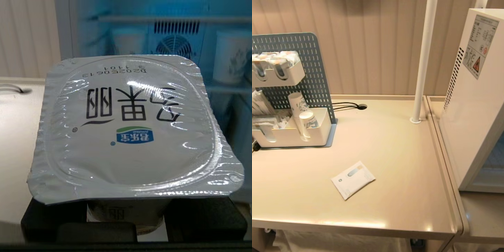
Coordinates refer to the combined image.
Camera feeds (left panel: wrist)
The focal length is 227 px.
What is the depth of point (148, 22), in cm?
49.8
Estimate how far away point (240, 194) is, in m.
0.425
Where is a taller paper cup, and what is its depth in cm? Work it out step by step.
Pixel: (232, 55)
Endpoints: (233, 83), (239, 29)
Span in the image = sqrt((239 - 233)^2 + (83 - 29)^2) = 54 px
True span ≈ 9.7 cm
Depth = focal length * true span / span in the image = 227 * 9.7 / 54 = 40.8 cm
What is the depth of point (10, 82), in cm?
104.0
